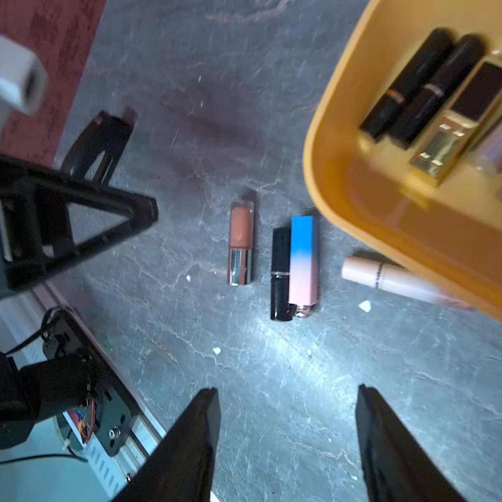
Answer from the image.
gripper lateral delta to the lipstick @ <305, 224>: 1.6 centimeters to the right
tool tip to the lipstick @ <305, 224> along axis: 15.6 centimeters
